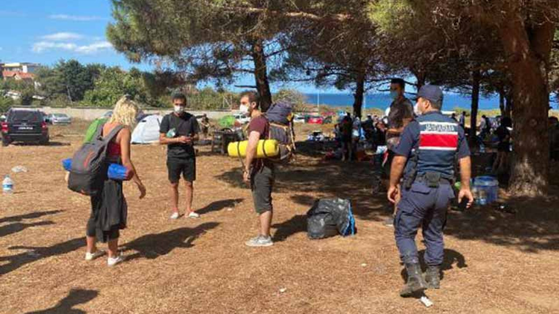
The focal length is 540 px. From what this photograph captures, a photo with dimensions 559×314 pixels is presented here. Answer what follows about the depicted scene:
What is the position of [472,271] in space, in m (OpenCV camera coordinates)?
(1.82, 1.08, 5.09)

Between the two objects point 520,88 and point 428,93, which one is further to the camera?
point 520,88

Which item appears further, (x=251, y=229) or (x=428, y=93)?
(x=251, y=229)

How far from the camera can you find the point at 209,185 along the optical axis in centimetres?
1076

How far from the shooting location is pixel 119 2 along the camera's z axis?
1200cm

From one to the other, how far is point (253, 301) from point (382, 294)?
107 cm

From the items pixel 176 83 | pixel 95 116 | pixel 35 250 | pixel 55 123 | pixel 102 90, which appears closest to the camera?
pixel 35 250

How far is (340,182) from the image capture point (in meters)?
11.2

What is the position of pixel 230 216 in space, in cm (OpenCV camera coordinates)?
(-68, 83, 759)

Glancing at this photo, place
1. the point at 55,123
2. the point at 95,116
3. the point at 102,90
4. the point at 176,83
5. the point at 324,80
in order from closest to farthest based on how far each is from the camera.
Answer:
the point at 176,83 < the point at 324,80 < the point at 55,123 < the point at 95,116 < the point at 102,90

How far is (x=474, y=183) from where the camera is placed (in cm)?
850

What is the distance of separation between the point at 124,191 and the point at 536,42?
747 centimetres

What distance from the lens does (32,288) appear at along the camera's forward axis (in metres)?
4.67

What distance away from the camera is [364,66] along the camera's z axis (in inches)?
550

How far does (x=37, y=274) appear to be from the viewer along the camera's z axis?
16.5 ft

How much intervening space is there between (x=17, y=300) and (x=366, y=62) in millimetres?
9942

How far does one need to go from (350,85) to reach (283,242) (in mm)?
18098

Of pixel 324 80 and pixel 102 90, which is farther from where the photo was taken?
pixel 102 90

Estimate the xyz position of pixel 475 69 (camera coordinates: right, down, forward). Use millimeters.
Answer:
(3760, -1669, 10336)

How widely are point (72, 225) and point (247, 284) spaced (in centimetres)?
334

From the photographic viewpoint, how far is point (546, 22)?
7.25 m

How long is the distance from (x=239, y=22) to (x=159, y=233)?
4110 mm

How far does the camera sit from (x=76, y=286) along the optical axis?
4.69 m
